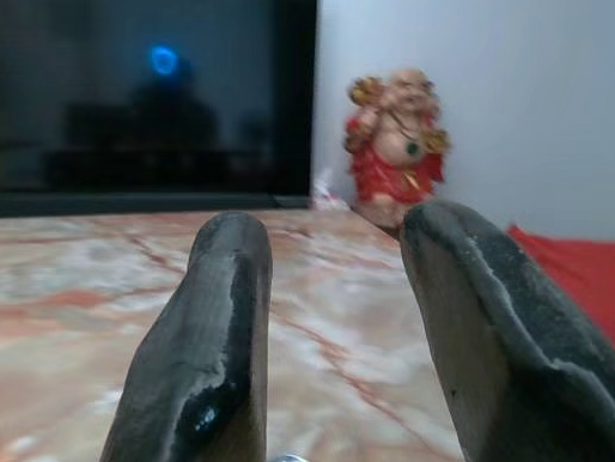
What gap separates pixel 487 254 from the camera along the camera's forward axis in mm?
73

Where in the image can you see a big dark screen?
(105, 81)

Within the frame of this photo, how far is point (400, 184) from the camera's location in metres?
1.447

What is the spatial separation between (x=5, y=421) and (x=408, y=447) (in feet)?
0.831

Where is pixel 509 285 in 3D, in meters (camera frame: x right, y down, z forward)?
(0.028, 0.008, 0.067)

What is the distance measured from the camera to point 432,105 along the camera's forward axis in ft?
4.873

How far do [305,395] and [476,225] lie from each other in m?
0.280

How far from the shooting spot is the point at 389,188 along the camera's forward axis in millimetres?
1440

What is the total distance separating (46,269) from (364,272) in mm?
379

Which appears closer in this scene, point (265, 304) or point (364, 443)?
point (265, 304)

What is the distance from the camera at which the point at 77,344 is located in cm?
38.4

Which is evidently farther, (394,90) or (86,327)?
(394,90)

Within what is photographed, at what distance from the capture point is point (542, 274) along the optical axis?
7.0 cm

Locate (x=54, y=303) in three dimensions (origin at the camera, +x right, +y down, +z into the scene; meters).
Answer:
(-0.253, 0.072, 0.459)

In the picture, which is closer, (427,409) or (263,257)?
(263,257)

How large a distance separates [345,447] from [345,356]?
0.354ft

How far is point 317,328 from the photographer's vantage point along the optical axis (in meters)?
0.432

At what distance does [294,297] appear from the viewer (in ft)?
1.629
